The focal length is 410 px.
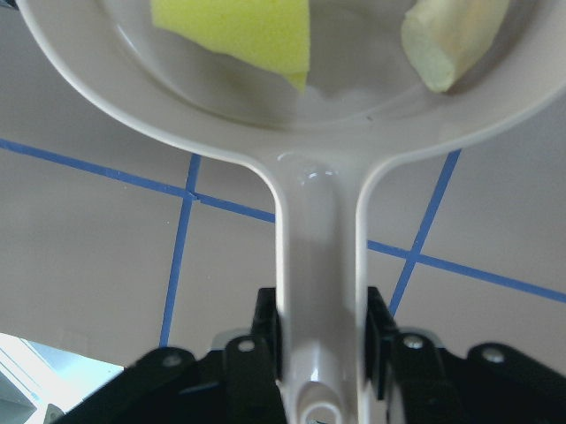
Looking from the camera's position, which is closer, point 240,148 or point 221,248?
point 240,148

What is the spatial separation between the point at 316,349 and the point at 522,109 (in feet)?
0.344

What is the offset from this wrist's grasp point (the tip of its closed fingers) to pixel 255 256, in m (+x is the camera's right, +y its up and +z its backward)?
(-0.049, -0.010, -0.283)

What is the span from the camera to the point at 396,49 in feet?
0.635

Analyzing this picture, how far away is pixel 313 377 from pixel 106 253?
1.270ft

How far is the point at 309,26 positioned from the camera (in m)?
0.188

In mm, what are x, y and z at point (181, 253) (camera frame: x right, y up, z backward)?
(-118, -46, -449)

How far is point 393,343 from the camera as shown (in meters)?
0.112

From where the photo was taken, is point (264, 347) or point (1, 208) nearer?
point (264, 347)

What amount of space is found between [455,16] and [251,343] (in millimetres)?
158

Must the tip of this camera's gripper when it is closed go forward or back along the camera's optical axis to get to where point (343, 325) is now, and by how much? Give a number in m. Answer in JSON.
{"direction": "back", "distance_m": 0.024}

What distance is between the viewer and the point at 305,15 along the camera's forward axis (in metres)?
0.180

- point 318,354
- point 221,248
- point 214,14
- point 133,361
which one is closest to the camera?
point 318,354

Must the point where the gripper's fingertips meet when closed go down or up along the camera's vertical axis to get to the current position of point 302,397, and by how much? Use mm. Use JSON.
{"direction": "down", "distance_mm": 21}

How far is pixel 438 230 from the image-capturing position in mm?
416

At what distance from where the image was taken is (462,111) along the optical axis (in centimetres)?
16.4

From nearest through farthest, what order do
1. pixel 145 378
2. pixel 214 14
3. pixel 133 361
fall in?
pixel 145 378 < pixel 214 14 < pixel 133 361

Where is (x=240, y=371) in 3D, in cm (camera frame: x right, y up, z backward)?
(-1.1, -3.8, -9.7)

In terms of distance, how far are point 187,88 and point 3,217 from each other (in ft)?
1.267

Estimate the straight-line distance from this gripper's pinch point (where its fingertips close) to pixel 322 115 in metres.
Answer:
0.090

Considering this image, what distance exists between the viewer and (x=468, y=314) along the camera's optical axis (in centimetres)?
43.8

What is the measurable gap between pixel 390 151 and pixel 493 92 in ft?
0.196

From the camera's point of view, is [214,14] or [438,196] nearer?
[214,14]

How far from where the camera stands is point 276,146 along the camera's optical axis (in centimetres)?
15.3

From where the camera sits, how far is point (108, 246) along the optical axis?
454 millimetres

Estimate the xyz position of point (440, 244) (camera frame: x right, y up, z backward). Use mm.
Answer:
(153, -34, -420)

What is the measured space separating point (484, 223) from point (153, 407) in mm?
389
